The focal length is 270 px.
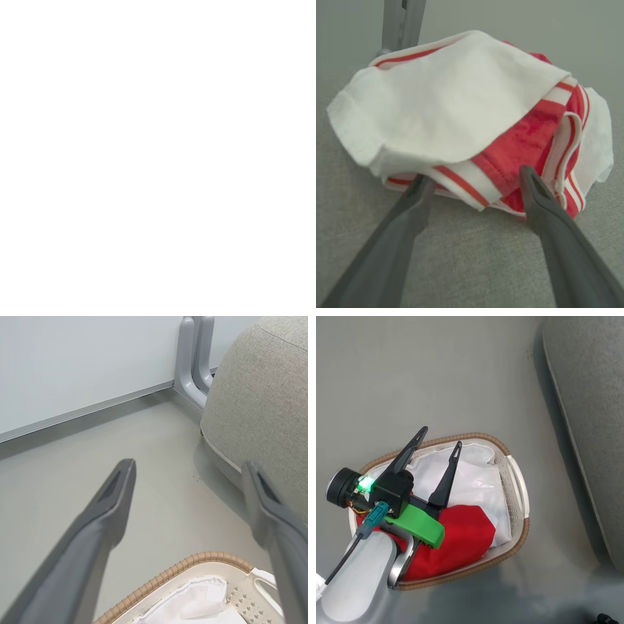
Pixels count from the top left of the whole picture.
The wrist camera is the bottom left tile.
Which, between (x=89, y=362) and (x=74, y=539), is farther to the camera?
(x=89, y=362)

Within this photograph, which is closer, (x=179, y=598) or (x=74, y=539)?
(x=74, y=539)

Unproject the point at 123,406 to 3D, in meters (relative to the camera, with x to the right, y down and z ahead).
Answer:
(-0.083, -0.184, 0.771)

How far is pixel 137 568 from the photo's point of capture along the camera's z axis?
18.03 inches

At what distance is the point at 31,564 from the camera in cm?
45.4

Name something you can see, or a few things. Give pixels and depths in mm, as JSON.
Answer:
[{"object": "grey post", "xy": [193, 348], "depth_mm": 688}]

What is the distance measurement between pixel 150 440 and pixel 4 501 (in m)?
0.350

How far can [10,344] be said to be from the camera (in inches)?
17.98

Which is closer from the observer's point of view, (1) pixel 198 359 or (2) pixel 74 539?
(2) pixel 74 539

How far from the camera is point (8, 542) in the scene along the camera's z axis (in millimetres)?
479

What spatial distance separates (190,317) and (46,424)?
411 mm

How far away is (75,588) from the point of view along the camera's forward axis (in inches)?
2.63

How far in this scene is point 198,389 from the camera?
693 millimetres

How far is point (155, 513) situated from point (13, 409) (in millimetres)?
343

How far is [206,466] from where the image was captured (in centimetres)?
63.4

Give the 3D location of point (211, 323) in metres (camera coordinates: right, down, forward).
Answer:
(0.147, -0.375, 0.656)

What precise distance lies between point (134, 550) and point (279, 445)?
30.7cm

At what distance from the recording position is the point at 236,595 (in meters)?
0.349
